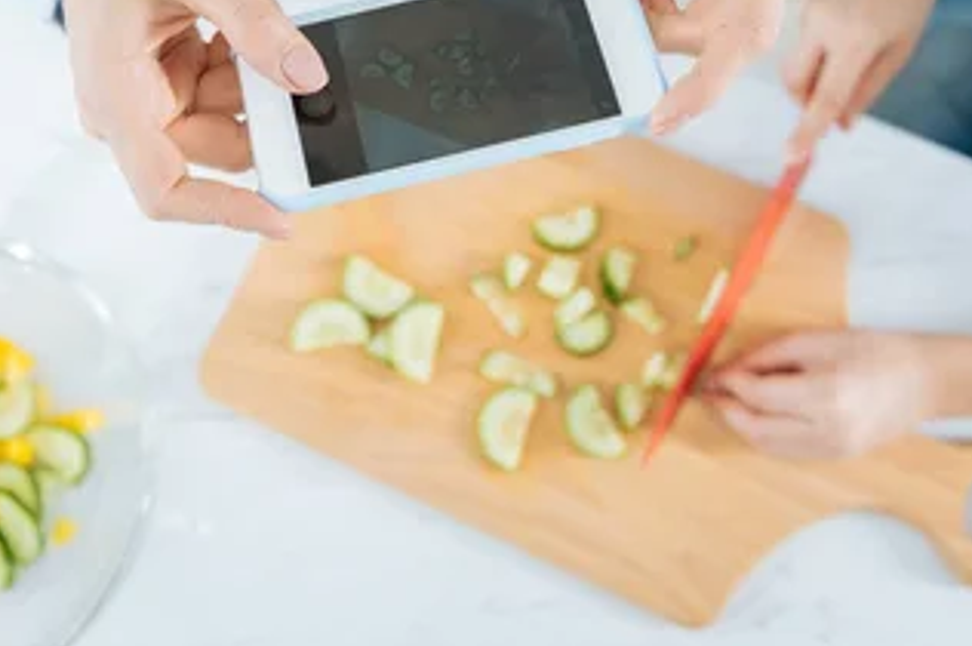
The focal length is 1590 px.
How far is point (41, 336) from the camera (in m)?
0.694
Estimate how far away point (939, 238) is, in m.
0.700
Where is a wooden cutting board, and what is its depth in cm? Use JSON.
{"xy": [555, 484], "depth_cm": 65.9}
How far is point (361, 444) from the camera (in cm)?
66.8
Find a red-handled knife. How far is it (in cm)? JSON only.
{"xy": [730, 296], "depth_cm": 68.7}
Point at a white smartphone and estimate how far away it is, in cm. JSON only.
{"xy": [456, 81], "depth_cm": 57.9}
